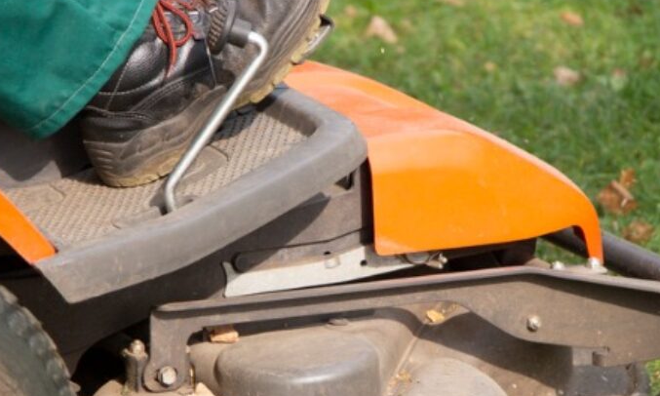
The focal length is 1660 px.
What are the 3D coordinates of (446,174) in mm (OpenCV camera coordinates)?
(217, -44, 3090)

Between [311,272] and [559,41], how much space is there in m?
2.98

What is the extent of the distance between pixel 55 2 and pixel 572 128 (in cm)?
269

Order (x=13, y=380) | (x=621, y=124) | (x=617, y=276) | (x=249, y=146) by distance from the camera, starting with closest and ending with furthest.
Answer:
1. (x=13, y=380)
2. (x=249, y=146)
3. (x=617, y=276)
4. (x=621, y=124)

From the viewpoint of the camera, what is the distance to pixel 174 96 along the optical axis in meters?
2.85

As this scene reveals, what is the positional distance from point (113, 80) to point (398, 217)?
60cm

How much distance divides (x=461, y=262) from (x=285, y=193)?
674mm

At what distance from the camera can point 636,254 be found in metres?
3.47

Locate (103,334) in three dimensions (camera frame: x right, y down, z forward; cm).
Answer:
(-40, 24, 296)

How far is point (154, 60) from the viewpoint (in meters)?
2.81

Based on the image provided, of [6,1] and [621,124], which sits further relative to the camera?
[621,124]

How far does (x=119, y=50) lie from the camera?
2.75 m

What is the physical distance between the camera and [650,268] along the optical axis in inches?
134

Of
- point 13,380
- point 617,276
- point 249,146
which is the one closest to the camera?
point 13,380

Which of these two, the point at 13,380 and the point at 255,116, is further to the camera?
the point at 255,116

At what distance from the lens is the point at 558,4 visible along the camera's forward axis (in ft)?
20.4

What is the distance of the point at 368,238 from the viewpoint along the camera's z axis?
3.10 m

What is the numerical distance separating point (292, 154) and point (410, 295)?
0.36 metres

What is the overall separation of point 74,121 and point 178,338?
440 mm

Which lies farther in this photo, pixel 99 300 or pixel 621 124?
pixel 621 124

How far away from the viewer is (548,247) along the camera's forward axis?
431 cm

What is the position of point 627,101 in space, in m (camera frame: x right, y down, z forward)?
(0.94, -0.30, 5.25)

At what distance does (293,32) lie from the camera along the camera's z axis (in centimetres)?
295
